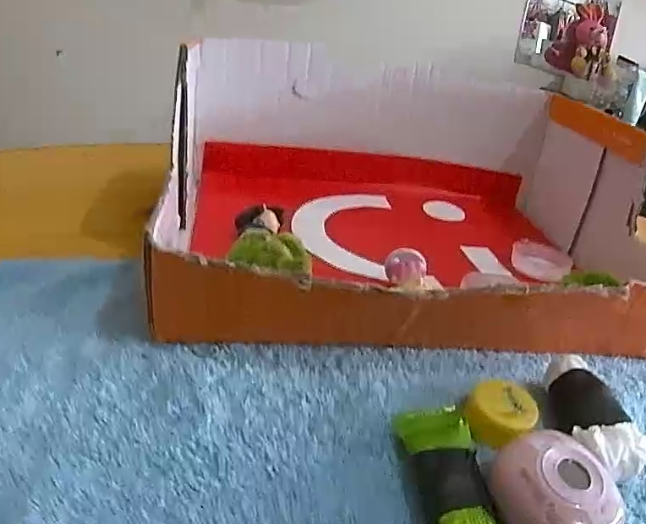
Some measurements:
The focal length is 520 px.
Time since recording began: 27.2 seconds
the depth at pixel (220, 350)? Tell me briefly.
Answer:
The distance between the lens and pixel (220, 350) is 21.2 centimetres.
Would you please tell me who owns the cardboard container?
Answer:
Sorry, the photo can't tell me that.
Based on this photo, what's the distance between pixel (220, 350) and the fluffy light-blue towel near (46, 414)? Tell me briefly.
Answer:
The straight-line distance between pixel (220, 350) and the fluffy light-blue towel near (46, 414) is 7.7 centimetres.
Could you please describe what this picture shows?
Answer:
An open cardboard box with a red base and white markings holds several small items on a fluffy blue surface, with a few more objects lying in front of it.
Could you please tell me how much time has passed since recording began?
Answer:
It has been 27.2 seconds since recording began.
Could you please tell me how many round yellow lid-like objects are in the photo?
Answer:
There is one round yellow lid-like object.
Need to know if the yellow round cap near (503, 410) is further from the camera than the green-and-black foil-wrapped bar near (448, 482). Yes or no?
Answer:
yes
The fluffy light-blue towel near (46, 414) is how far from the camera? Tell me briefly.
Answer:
Along the camera's viewing axis, the fluffy light-blue towel near (46, 414) is 16.5 centimetres out.
